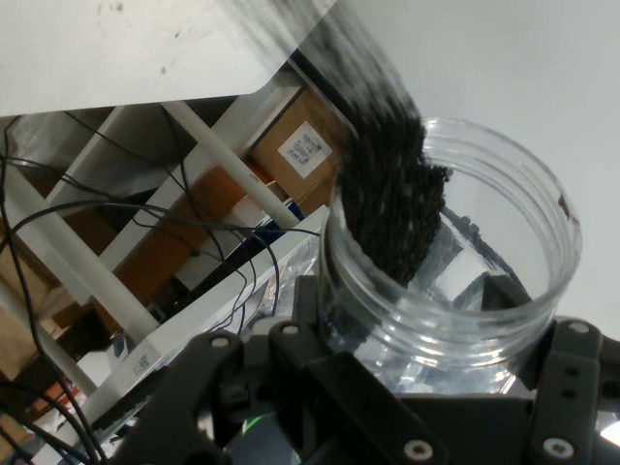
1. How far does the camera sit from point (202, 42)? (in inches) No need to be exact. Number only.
23
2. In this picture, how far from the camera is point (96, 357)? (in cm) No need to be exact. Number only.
178
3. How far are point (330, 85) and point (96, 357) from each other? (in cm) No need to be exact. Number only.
124
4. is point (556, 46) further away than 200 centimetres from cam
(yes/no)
No.
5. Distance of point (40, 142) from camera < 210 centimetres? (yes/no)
Yes.
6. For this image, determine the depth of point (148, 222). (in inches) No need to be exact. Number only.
53
